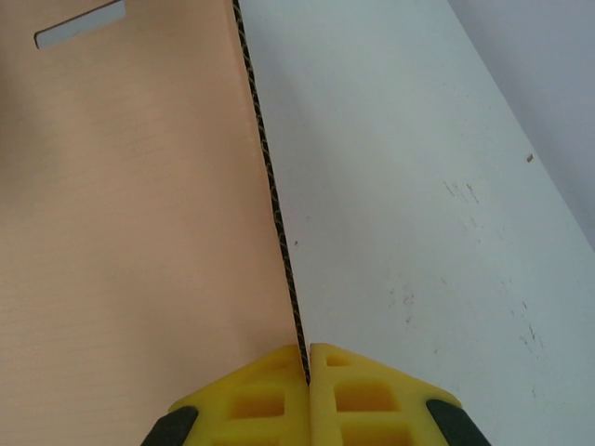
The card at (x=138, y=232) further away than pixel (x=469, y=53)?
No.
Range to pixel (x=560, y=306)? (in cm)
Approx. 36.2 centimeters.
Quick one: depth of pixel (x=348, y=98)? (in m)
Approx. 0.286 meters.
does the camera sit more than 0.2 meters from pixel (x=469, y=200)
Yes.
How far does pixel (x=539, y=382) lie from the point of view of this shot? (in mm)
Approx. 322 millimeters.
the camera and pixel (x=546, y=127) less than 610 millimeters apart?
Yes.
